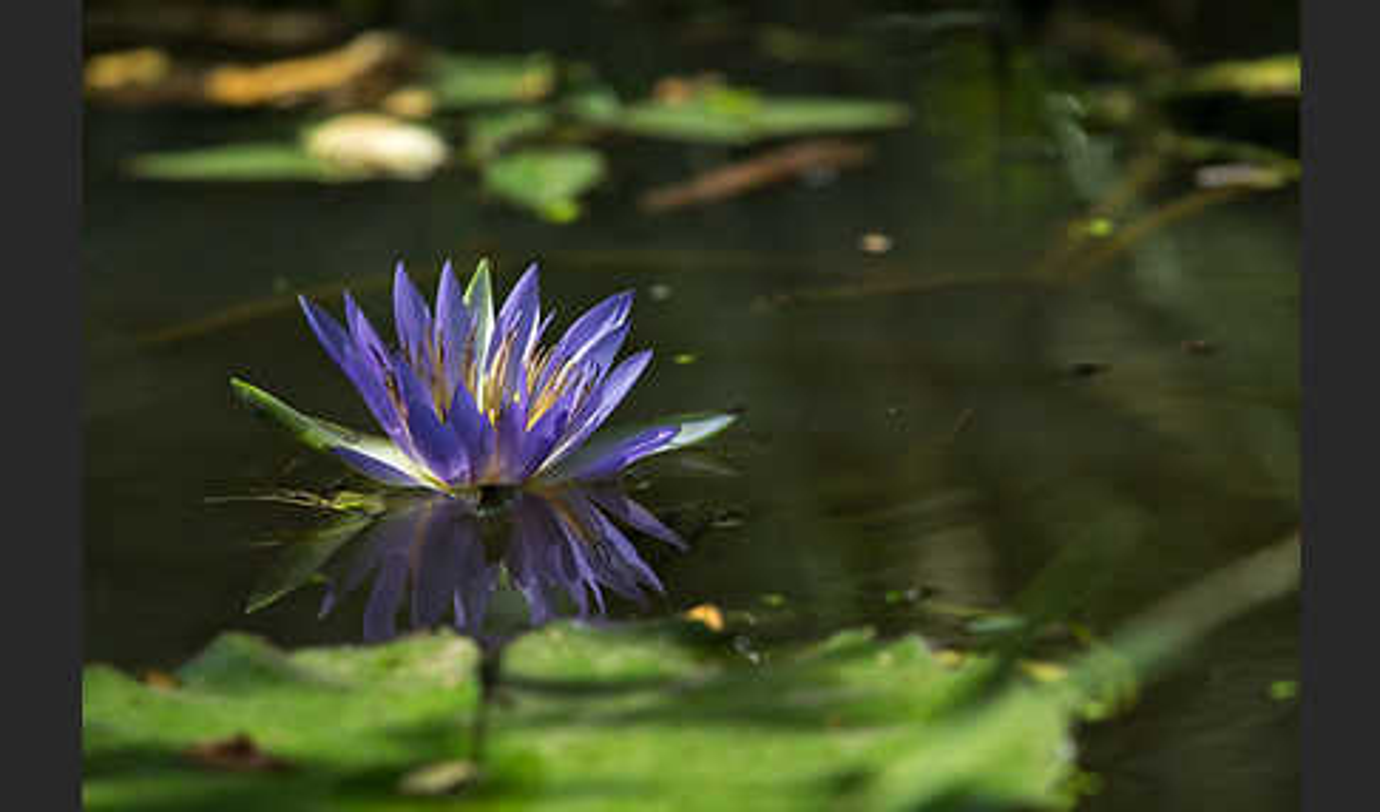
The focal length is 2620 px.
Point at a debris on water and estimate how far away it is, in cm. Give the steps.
Pixel: (756, 174)
Edges: (640, 205), (867, 146)
Size in the image = √((867 - 640)² + (205 - 146)²) = 235 px
Physical size ≈ 9.2 cm
Distance from the camera = focal length · physical size / size in the image = 2620 · 9.2 / 235 = 102.6 cm
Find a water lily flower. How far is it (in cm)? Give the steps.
Pixel: (484, 393)
Edges: (234, 381), (728, 415)
Size in the image = √((728 - 234)² + (415 - 381)²) = 495 px
Physical size ≈ 12.9 cm
Distance from the camera = focal length · physical size / size in the image = 2620 · 12.9 / 495 = 68.3 cm
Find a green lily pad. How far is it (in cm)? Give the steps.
Pixel: (748, 117)
Edges: (577, 114), (907, 114)
Size in the image = 907 - 577 = 330 px
Physical size ≈ 13.8 cm
Distance from the camera = focal length · physical size / size in the image = 2620 · 13.8 / 330 = 109.6 cm
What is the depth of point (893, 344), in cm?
81.9
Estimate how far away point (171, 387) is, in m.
0.796
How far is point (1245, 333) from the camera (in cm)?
81.8
